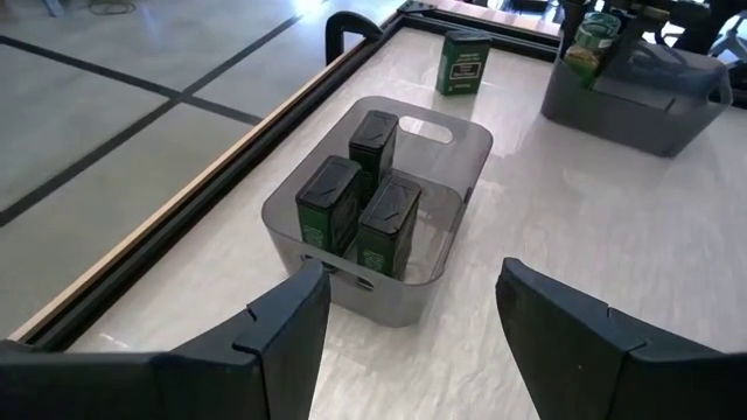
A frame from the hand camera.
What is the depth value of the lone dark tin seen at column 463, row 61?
About 51.5cm.

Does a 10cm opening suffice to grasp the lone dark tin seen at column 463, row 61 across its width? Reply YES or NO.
YES

